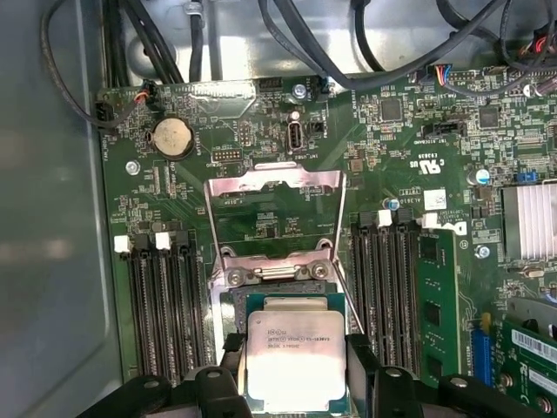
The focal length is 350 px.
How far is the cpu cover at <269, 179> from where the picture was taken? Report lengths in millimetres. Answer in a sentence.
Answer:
The range from the camera to the cpu cover at <269, 179> is 191 mm.
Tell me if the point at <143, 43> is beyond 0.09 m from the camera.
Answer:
Yes.
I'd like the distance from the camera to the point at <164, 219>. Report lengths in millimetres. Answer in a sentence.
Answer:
Measured from the camera, the point at <164, 219> is 190 mm away.
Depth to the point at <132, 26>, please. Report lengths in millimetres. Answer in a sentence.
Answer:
The estimated depth of the point at <132, 26> from the camera is 201 mm.
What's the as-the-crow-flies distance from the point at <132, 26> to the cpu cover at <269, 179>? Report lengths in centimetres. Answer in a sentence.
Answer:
The straight-line distance between the point at <132, 26> and the cpu cover at <269, 179> is 12 cm.
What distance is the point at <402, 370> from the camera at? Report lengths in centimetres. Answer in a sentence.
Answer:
The camera is separated from the point at <402, 370> by 11 cm.
